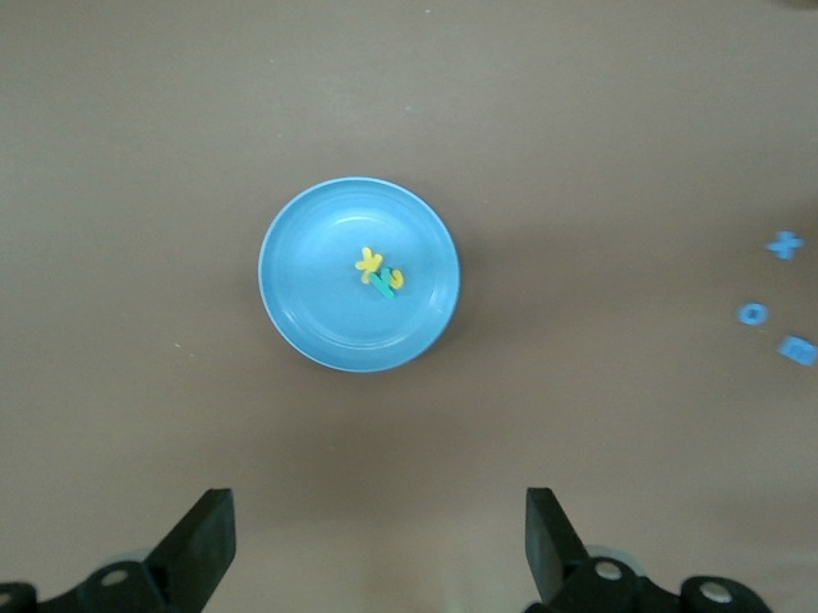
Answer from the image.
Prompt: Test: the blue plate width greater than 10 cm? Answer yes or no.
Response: Yes.

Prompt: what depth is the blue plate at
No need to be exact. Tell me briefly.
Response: Close to 52 cm.

